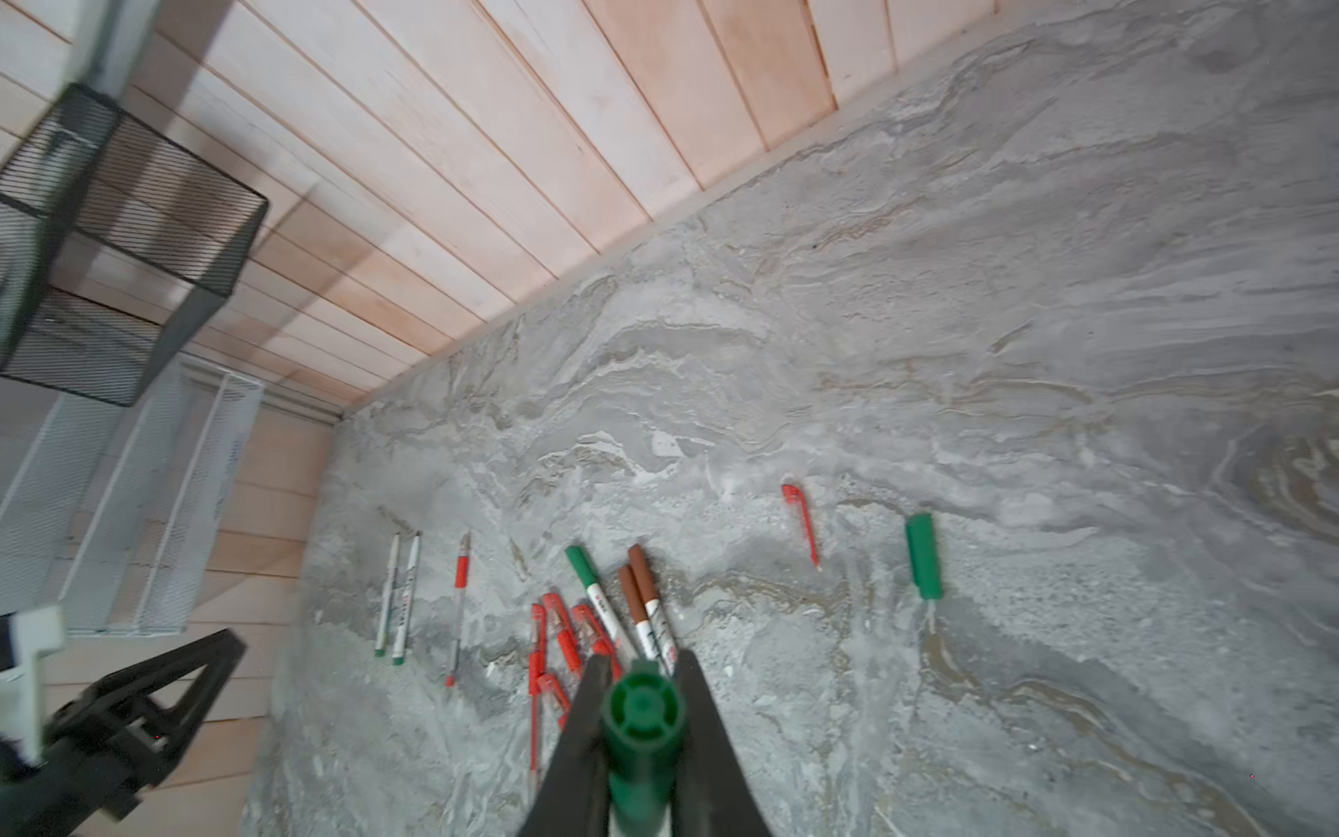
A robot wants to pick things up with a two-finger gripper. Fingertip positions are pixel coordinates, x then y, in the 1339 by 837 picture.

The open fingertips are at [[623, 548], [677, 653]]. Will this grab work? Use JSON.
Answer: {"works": true}

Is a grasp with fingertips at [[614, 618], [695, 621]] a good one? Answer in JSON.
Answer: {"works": false, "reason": "blocked"}

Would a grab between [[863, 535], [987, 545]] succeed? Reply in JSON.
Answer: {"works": true}

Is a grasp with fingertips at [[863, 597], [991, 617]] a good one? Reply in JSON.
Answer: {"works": false, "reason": "slips"}

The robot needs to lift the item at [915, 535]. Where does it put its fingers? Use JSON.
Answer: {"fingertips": [[888, 558], [961, 556]]}

